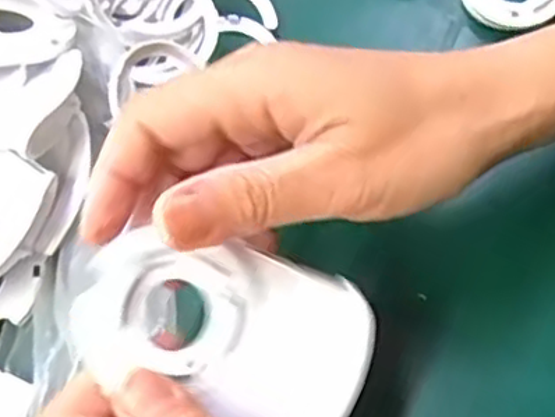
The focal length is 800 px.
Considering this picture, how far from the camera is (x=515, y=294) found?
297mm

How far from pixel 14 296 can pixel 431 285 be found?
16.4cm

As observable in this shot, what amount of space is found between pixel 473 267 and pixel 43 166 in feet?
0.560

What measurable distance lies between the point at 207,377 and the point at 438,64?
11.8 centimetres

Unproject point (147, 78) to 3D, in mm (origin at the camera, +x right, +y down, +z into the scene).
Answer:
(-55, -55, 358)

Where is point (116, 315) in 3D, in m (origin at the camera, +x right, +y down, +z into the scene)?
(-0.046, 0.031, 0.240)

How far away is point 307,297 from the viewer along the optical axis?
0.827 ft

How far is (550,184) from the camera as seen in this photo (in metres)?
0.313

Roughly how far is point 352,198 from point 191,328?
0.063 metres

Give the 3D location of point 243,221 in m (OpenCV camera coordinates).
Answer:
(-0.009, 0.004, 0.227)

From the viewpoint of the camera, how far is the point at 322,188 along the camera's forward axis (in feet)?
0.756

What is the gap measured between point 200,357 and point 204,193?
2.11 inches

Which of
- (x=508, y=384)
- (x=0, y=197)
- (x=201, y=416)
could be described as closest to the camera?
(x=201, y=416)

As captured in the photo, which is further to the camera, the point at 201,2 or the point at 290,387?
the point at 201,2

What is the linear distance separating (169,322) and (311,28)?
0.622 feet

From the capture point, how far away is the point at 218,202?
0.224 metres

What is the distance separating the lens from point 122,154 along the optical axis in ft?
0.822

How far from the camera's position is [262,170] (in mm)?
230

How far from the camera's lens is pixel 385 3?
1.238ft

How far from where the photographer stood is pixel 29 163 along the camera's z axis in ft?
1.043

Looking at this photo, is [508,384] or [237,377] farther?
[508,384]

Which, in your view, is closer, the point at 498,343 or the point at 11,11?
the point at 498,343

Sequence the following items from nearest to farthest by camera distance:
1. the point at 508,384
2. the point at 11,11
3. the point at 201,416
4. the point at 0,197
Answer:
1. the point at 201,416
2. the point at 508,384
3. the point at 0,197
4. the point at 11,11
